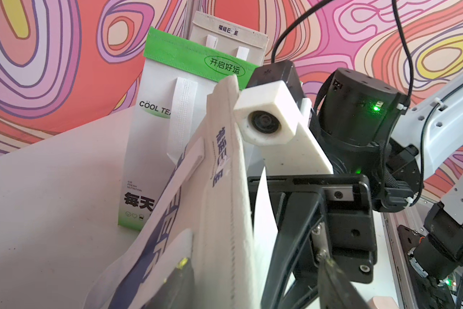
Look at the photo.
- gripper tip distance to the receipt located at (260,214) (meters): 0.04
